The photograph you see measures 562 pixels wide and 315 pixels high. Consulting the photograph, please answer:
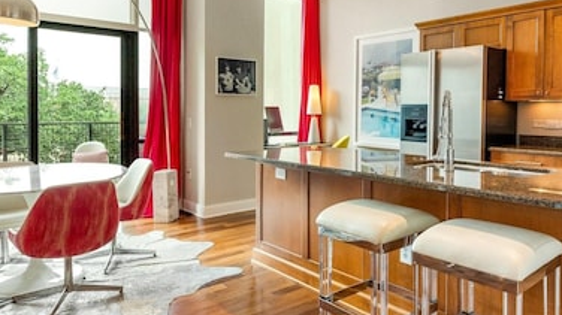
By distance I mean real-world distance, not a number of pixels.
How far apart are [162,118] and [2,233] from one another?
2.11m

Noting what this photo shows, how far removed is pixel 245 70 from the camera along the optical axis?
5.45 metres

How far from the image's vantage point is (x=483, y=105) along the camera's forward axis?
401 centimetres

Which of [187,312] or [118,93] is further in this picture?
[118,93]

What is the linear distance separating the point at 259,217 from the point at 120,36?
3116 millimetres

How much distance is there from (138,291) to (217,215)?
219 cm

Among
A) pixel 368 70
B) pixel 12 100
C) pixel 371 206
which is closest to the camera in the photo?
pixel 371 206

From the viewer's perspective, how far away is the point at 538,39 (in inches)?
149

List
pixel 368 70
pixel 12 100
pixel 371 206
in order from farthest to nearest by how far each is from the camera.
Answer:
pixel 368 70, pixel 12 100, pixel 371 206

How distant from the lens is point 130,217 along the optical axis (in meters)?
3.59

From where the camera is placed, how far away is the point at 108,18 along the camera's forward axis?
5.22 meters

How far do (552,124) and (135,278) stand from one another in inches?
157

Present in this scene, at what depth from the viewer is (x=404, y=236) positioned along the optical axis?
2105 millimetres

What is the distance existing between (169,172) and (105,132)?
95cm

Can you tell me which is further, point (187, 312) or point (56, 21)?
point (56, 21)

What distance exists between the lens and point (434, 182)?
6.30 ft

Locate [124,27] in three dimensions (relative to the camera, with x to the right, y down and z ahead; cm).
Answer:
(-183, -156, 530)

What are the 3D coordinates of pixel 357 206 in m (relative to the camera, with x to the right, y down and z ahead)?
(0.40, 0.25, 2.27)

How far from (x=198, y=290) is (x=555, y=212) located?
7.69 ft

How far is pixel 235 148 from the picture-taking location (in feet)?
18.2

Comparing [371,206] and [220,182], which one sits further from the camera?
[220,182]

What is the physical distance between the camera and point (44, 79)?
195 inches

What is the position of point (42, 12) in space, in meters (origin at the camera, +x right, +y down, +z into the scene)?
(-2.49, -1.54, 4.78)
